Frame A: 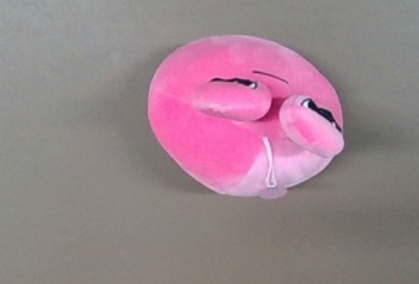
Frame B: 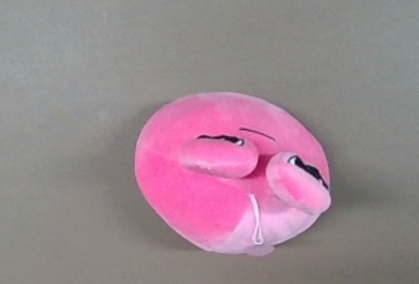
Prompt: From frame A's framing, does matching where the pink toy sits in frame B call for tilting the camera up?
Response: yes

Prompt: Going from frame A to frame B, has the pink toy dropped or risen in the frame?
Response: dropped

